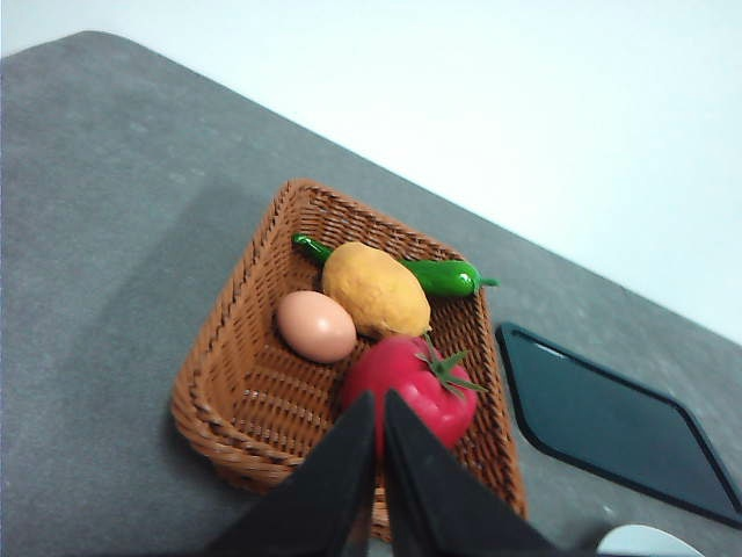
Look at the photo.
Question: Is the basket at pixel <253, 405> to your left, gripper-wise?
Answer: Yes.

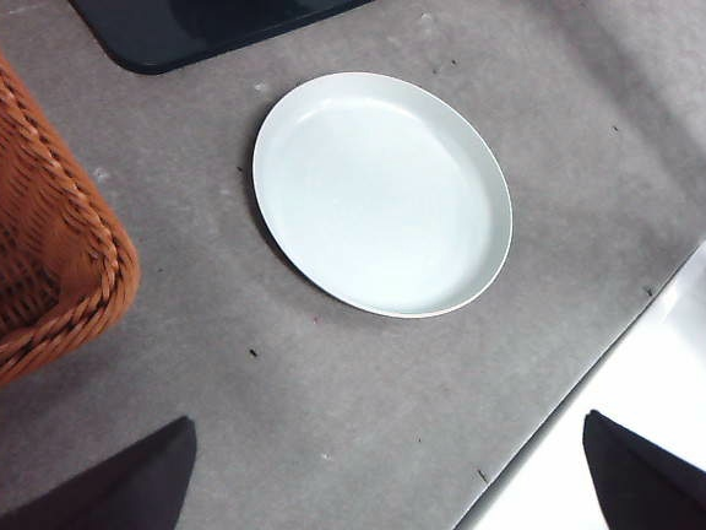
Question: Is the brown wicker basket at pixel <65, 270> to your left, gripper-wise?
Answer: Yes.

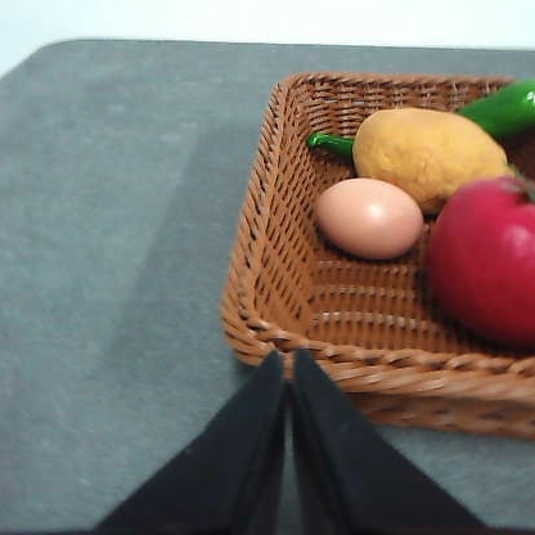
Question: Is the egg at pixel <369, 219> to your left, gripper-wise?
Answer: No.

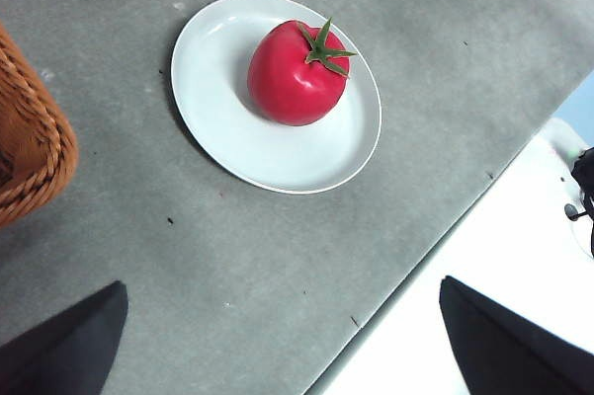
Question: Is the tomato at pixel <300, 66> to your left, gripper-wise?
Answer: No.

